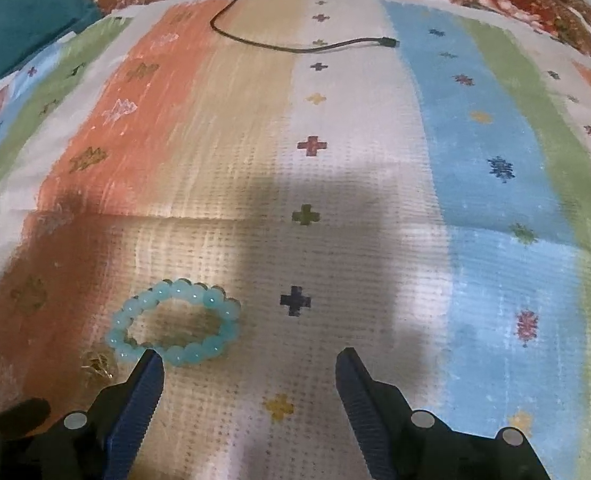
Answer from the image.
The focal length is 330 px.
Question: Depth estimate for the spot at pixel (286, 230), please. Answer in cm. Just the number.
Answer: 19.1

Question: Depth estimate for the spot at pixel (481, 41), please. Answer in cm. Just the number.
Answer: 32.0

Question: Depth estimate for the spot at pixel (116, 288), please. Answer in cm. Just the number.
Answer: 18.0

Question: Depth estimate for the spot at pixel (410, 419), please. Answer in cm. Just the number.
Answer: 7.2

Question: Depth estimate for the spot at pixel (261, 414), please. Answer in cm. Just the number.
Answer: 14.3

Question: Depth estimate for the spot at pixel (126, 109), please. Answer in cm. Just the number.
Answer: 26.9

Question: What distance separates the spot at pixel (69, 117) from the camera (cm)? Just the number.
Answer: 27.6

